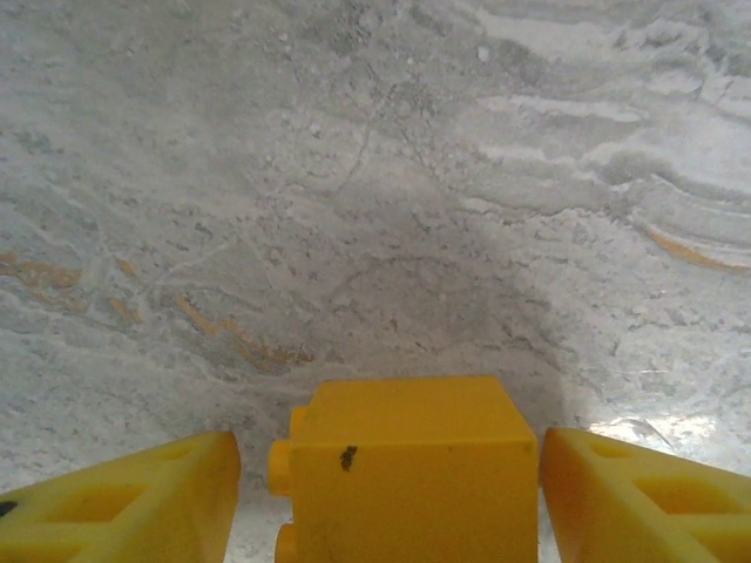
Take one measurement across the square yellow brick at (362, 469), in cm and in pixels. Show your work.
Real size: about 4.3 cm
Endpoints: (269, 469), (536, 469)
Size in pixels = 536 - 269 = 267 px
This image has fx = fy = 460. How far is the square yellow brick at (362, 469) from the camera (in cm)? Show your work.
Distance from the camera = focal length * real size / size in pixels = 460 * 4.3 / 267 = 7.4 cm
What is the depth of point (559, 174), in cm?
9.5
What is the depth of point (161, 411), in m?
0.104
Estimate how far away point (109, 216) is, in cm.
10.0
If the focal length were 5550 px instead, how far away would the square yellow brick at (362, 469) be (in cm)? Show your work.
Distance from the camera = focal length * real size / size in pixels = 5550 * 4.3 / 267 = 89.4 cm
